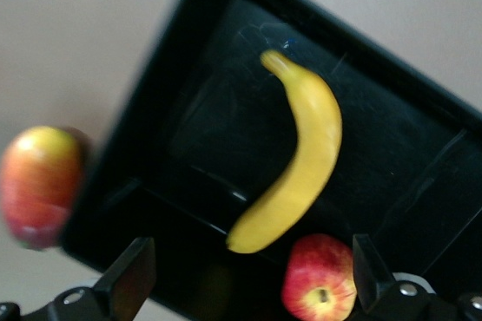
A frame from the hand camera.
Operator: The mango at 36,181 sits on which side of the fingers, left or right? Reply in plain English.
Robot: To reach the mango at 36,181, the hand has to go left.
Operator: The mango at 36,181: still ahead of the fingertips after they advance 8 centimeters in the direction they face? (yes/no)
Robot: Yes
